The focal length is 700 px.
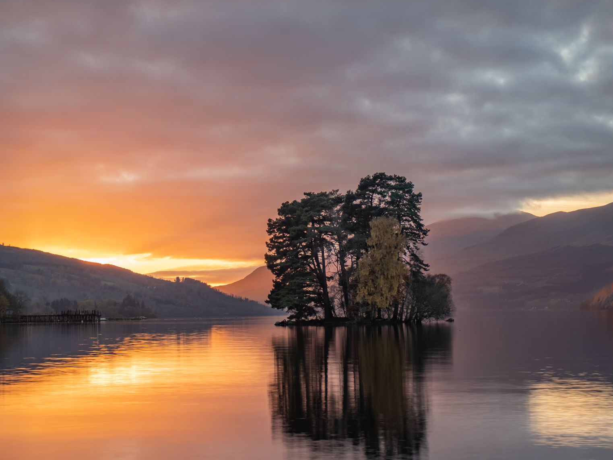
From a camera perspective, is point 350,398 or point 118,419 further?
point 350,398

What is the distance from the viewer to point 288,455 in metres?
14.8

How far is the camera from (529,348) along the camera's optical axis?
162 ft

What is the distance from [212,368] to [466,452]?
2188cm

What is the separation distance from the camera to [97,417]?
1972 centimetres

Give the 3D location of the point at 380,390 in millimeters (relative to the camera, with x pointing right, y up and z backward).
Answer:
(2630, -5694, -24920)

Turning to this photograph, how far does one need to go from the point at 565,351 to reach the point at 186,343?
30.4 metres

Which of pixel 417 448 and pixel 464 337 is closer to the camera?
pixel 417 448

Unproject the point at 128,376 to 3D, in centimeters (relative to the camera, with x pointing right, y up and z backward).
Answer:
(-801, -660, -3115)

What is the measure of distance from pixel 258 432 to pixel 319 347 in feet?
113

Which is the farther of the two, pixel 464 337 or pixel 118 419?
pixel 464 337

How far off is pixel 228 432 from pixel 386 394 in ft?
25.7

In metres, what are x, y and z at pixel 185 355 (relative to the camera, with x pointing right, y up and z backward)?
(-7.77, -8.08, -44.75)

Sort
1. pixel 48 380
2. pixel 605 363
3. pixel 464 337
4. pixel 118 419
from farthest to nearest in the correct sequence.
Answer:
pixel 464 337
pixel 605 363
pixel 48 380
pixel 118 419

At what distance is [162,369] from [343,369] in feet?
29.5

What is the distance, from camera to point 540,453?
583 inches

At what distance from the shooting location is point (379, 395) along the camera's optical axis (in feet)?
77.3

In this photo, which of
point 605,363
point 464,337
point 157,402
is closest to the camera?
point 157,402

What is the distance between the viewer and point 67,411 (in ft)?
68.4

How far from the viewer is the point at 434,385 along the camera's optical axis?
26440 mm

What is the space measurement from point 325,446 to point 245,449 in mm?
1784

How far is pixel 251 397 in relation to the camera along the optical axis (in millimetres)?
23734

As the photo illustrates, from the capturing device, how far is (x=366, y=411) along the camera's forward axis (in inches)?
794
